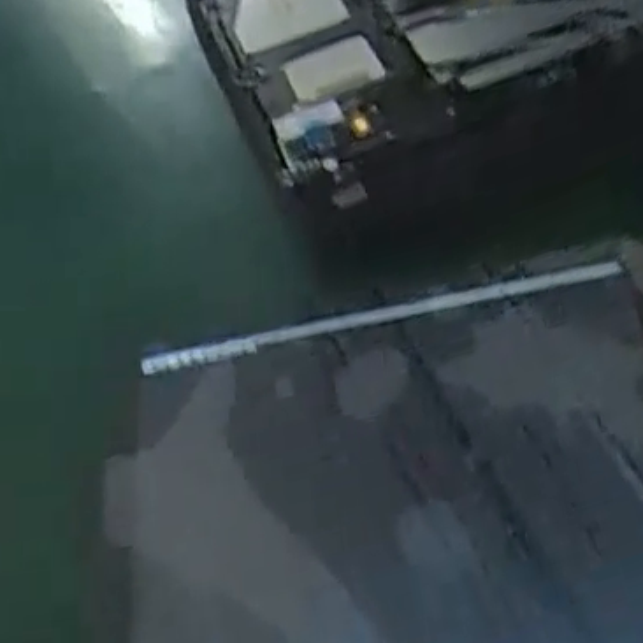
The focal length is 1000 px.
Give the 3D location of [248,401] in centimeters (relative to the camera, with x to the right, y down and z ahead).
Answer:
(-1.9, 2.1, 26.8)

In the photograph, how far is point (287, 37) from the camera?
14.62 inches

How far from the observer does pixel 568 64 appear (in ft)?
1.089

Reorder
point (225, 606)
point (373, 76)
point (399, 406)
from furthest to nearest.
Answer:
point (373, 76), point (399, 406), point (225, 606)

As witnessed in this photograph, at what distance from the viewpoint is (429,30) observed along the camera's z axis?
355 mm

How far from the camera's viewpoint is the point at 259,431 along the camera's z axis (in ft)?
0.854

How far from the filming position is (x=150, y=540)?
0.248 m

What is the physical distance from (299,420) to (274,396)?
0.012 meters

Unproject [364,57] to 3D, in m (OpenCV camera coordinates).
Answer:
(0.015, -0.092, 0.348)

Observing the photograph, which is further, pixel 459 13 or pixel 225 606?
pixel 459 13

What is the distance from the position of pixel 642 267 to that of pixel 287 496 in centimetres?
11.2

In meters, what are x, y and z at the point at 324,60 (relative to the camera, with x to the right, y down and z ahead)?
(0.001, -0.093, 0.357)

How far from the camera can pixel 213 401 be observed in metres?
0.271

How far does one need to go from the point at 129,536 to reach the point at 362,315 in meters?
0.085

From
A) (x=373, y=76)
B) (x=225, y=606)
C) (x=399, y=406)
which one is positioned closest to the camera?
(x=225, y=606)

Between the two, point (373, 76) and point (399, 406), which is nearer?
point (399, 406)

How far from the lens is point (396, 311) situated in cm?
27.6

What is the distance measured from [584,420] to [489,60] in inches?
5.80

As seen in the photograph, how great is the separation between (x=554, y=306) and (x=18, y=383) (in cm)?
16.5

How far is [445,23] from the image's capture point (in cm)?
35.6

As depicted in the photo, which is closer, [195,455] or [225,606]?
[225,606]

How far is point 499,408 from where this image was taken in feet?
0.818

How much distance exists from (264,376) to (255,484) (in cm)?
3.3
